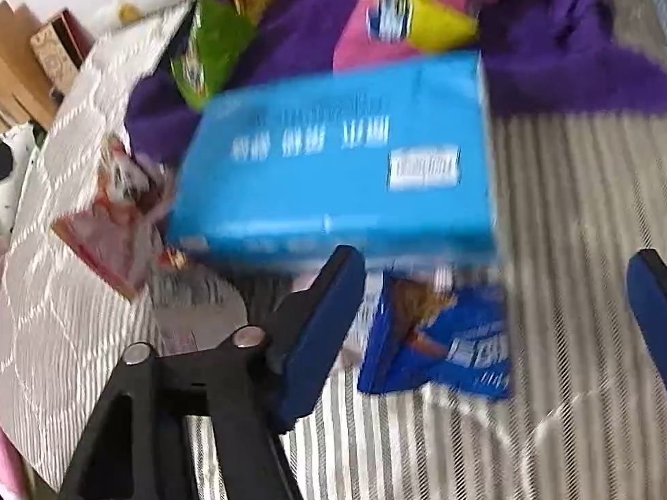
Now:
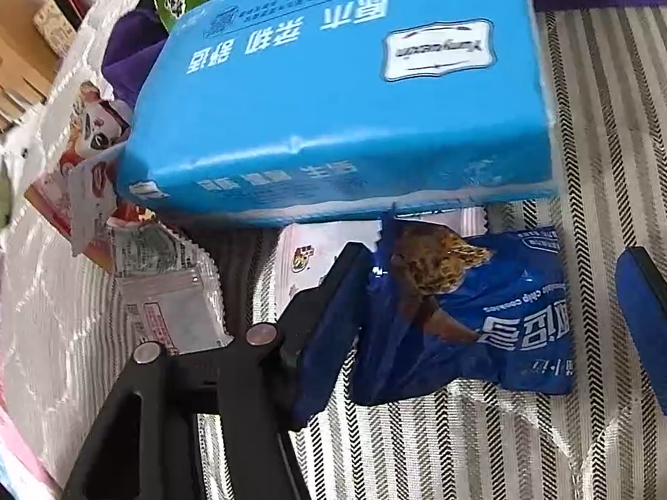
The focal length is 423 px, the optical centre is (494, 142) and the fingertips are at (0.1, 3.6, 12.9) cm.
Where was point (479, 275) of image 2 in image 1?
[448, 312]
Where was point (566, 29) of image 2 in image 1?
[518, 131]
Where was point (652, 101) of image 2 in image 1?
[579, 190]
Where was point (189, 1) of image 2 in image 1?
[207, 76]
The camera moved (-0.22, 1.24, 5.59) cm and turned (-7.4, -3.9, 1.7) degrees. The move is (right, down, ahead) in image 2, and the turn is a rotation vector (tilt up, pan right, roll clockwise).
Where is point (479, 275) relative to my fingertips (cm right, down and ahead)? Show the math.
In image 1: (448, 312)
Lens distortion: too large to triangulate
Estimated depth ≈ 10.6 cm
Right of the camera ≈ -0.4 cm
Down from the camera ≈ 3.5 cm
Offset = (right, down, depth) − fingertips = (-0.4, 3.5, 10.6) − (0.1, 3.6, 12.9) = (-0.5, -0.1, -2.3) cm
Between the fingers? yes
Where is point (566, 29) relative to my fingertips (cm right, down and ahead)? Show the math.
In image 1: (518, 131)
Lens distortion: too large to triangulate
Estimated depth ≈ 17.2 cm
Right of the camera ≈ 3.0 cm
Down from the camera ≈ -4.8 cm
Offset = (right, down, depth) − fingertips = (3.0, -4.8, 17.2) − (0.1, 3.6, 12.9) = (2.9, -8.4, 4.3) cm
Between the fingers? no
